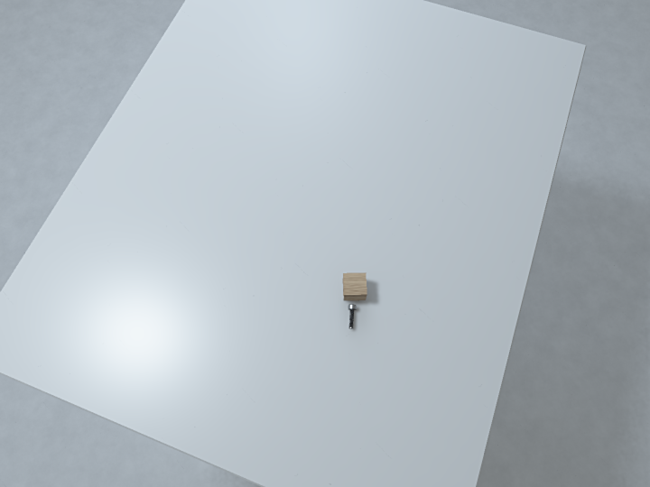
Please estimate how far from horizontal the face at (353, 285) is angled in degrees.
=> 0 deg
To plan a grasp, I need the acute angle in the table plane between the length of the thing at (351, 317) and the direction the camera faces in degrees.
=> 5 deg
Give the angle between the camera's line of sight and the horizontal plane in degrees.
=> 69 deg
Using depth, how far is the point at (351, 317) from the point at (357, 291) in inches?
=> 1.4 inches
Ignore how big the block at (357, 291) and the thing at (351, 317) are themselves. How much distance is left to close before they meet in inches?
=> 0.3 inches
